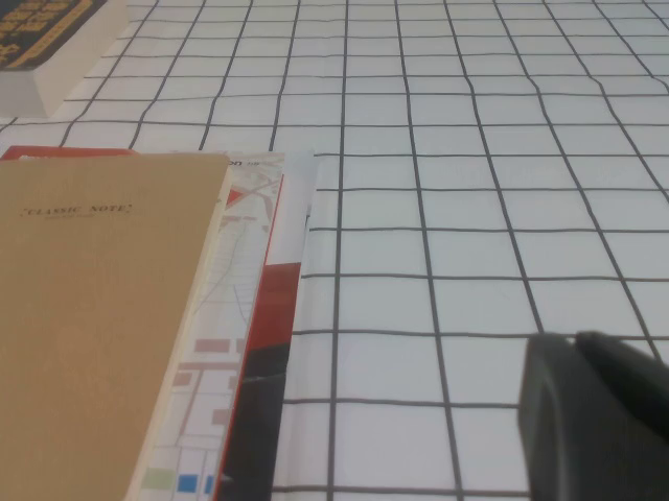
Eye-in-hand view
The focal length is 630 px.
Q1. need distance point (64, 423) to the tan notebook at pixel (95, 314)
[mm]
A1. 53 mm.

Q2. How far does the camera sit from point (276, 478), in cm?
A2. 23.8 cm.

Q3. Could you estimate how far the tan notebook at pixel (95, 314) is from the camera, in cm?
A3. 26.6 cm.

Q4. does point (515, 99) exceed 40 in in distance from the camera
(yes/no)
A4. No.

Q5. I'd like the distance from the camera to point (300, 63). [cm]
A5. 51.9 cm.

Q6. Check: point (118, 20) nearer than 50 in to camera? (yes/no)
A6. Yes.

